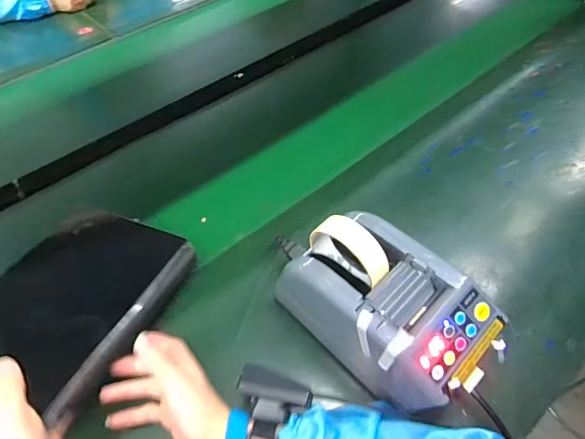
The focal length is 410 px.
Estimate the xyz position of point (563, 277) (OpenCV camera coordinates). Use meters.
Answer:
(0.559, 0.121, 0.847)

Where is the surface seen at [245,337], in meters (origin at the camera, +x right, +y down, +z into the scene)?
(-0.058, 0.145, 0.504)

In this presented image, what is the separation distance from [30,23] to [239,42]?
0.529 metres

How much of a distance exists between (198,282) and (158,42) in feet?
2.268

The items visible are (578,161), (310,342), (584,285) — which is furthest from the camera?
(584,285)

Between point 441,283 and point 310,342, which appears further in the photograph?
point 310,342

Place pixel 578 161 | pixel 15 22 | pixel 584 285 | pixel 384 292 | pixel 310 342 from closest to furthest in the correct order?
pixel 384 292 → pixel 310 342 → pixel 578 161 → pixel 584 285 → pixel 15 22

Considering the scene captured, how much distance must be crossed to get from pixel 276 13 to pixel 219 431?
1.070 m

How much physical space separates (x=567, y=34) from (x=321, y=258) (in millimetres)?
839

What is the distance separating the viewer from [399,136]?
67.1 centimetres

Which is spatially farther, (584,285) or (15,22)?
(15,22)

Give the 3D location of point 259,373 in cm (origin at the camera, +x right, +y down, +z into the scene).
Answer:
(-3.2, 14.9, 39.4)

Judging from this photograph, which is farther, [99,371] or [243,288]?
[243,288]

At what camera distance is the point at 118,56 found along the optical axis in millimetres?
908

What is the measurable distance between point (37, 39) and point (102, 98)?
1.093ft

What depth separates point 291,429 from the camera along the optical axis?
36.4cm

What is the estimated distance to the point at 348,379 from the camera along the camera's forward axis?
476 millimetres

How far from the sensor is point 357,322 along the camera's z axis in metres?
0.366

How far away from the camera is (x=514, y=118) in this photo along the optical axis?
2.411 ft

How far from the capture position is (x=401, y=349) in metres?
0.349

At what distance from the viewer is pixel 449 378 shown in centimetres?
34.4

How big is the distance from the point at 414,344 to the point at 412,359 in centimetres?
1.3

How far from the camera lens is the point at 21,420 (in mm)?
339
